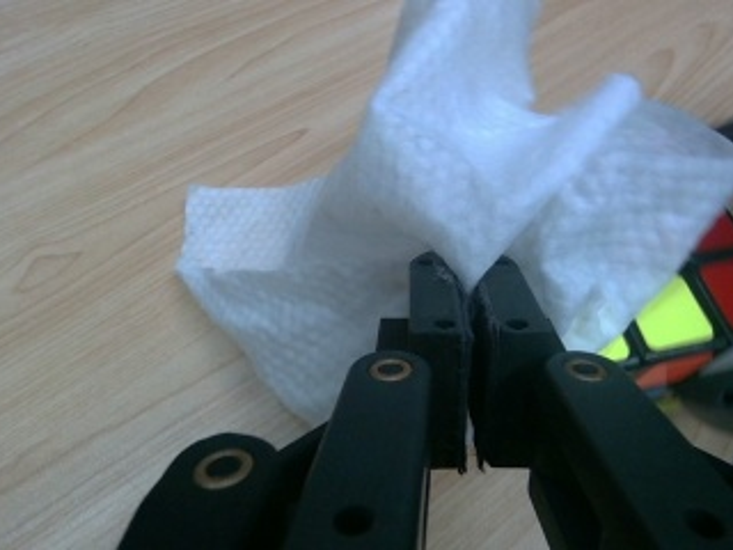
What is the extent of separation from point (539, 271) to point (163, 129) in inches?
6.60

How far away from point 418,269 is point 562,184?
3.2cm

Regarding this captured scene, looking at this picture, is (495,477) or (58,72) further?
(58,72)

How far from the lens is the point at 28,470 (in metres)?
0.140

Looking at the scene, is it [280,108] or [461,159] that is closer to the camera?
[461,159]

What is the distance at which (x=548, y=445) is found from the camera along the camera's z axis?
69mm

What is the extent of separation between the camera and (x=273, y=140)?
0.199 metres

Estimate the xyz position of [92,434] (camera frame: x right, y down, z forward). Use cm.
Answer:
(-7.5, 4.4, 14.4)

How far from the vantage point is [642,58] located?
0.722ft

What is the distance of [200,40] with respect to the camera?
23.4cm

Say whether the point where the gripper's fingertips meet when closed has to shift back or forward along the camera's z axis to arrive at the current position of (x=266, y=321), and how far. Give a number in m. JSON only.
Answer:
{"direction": "forward", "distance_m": 0.019}

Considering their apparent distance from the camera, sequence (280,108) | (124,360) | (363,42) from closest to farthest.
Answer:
1. (124,360)
2. (280,108)
3. (363,42)

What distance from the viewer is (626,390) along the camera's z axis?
6.1cm

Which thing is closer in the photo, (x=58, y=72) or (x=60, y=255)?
(x=60, y=255)

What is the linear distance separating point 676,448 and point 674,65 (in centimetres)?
22.9

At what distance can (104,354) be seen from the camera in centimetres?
15.6

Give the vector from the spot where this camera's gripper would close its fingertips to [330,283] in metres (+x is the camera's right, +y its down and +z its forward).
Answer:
(-0.028, -0.006, 0.007)

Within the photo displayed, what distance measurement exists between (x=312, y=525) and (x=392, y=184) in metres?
0.066

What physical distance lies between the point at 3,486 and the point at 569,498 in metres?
0.144

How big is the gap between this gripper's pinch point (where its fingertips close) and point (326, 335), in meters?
0.031

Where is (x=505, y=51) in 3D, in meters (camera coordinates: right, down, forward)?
(0.031, -0.050, 0.109)

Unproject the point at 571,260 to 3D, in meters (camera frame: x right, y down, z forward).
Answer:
(0.040, -0.003, 0.094)

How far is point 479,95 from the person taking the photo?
0.353 ft

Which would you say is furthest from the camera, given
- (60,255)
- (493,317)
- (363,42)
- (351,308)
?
(363,42)

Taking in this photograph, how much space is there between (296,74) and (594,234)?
168mm

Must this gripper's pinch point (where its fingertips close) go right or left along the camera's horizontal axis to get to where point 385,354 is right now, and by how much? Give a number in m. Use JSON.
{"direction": "left", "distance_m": 0.017}

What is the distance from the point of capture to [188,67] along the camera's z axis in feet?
0.736
